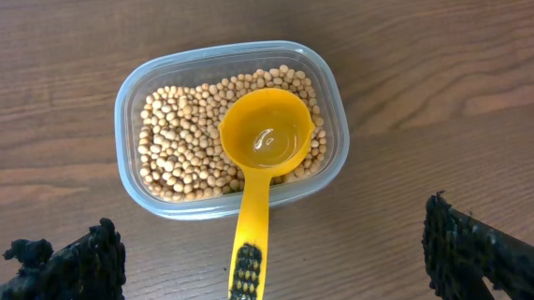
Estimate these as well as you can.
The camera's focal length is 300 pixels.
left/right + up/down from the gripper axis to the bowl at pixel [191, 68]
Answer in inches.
left: 2.2 in, up: 0.8 in
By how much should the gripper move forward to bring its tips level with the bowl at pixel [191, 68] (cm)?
15.9 cm
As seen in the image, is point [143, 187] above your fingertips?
yes
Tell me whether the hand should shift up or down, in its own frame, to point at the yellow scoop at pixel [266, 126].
down
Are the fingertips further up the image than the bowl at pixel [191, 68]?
no
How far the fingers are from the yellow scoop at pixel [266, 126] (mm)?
147 mm
